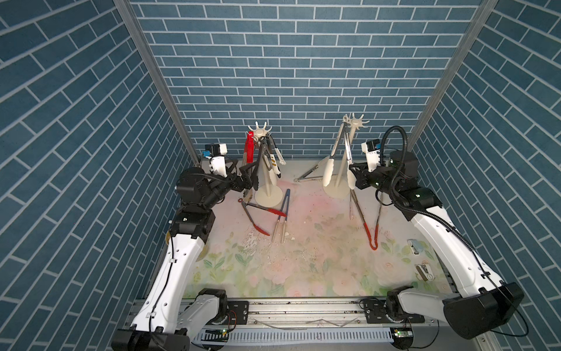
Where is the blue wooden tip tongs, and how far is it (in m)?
(288, 191), 1.081 m
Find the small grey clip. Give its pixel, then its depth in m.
(422, 272), 0.822 m
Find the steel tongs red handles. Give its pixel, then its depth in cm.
(375, 247), 90.2 cm
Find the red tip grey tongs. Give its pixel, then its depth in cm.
(277, 212), 99.9 cm
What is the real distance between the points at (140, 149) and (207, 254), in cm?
48.0
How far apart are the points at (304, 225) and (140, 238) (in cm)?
64.3
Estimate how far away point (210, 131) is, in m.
1.118
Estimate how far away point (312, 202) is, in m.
1.056
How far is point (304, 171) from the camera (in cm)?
116.5
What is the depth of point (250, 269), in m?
0.849
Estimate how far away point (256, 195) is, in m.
1.071
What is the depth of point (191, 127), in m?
1.104
